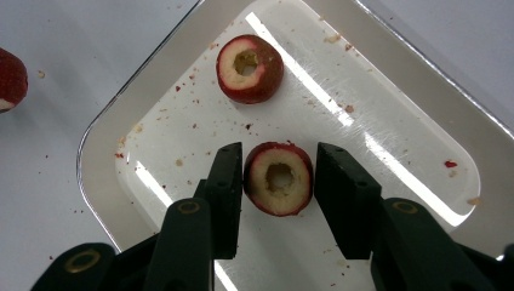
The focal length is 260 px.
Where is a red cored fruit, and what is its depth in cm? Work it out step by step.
Pixel: (249, 63)
Opposite edges: (224, 45), (272, 93)
Span in pixels = sqrt((272 - 224)^2 + (93 - 45)^2) = 68 px
Real span: about 2.9 cm
Distance = focal length * real span / span in pixels = 260 * 2.9 / 68 = 11.1 cm
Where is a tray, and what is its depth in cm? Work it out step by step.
Pixel: (366, 100)
Opposite edges: (93, 123), (502, 129)
Span in pixels = sqrt((502 - 93)^2 + (129 - 123)^2) = 409 px
Real span: about 16.8 cm
Distance = focal length * real span / span in pixels = 260 * 16.8 / 409 = 10.7 cm
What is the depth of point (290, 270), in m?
0.119
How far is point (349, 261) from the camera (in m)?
0.113
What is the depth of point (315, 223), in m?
0.117
